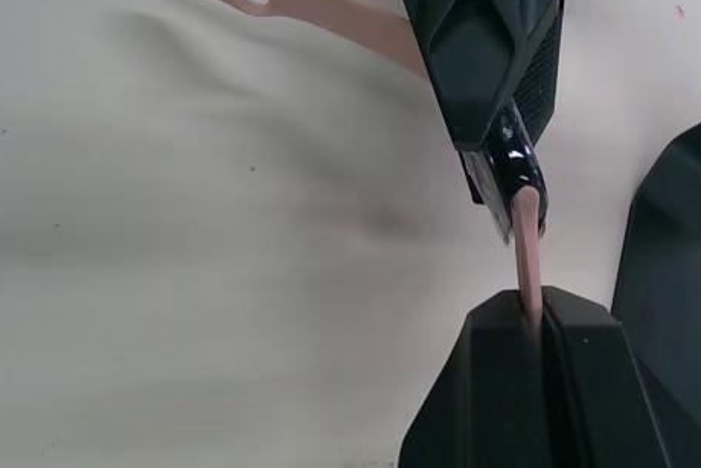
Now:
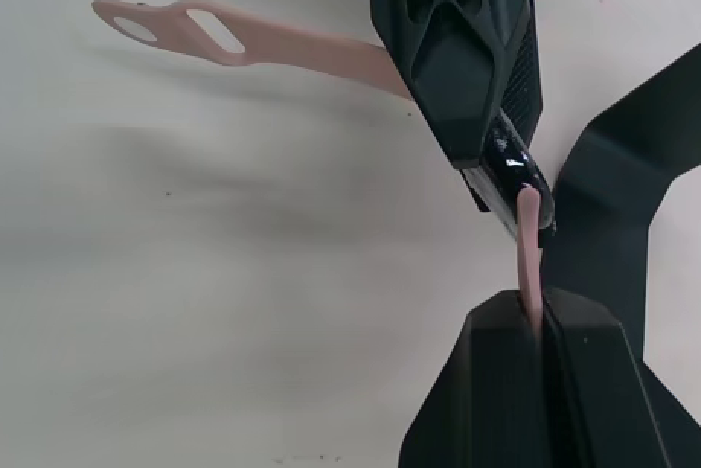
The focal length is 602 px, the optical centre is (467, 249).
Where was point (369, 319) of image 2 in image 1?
[446, 319]
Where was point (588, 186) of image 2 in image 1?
[665, 203]
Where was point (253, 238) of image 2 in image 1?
[335, 223]
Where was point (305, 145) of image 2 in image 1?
[391, 132]
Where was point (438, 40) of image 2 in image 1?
moved
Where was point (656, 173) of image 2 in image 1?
out of view
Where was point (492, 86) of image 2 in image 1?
moved
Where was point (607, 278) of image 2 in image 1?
[680, 300]
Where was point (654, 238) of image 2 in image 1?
out of view
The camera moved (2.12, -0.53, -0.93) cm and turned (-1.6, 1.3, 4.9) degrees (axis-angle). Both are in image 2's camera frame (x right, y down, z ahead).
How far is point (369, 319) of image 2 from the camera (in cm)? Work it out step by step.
Same point in image 1: (446, 319)
Lens distortion: small
With the camera's turn undone = (446, 319) rotated by (1.6, -1.3, -4.9) degrees = (438, 304)
Disparity in x = 438 − 369 = 69 px
Pixels from centre = 438 − 467 = -29 px
Depth = (focal length × move right − pixels from centre × move ahead) / disparity = (602 × 2.12 − (-29) × (-0.93)) / 69 = (1276.24 − 26.97) / 69 = 1249.27 / 69 = 18.1 cm
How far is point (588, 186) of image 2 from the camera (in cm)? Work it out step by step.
Same point in image 1: (665, 203)
Lens distortion: small
With the camera's turn undone = (665, 203) rotated by (1.6, -1.3, -4.9) degrees = (645, 170)
Disparity in x = 645 − 588 = 57 px
Pixels from centre = 645 − 467 = 178 px
Depth = (focal length × move right − pixels from centre × move ahead) / disparity = (602 × 2.12 − 178 × (-0.93)) / 57 = (1276.24 − (-165.54)) / 57 = 1441.78 / 57 = 25.3 cm
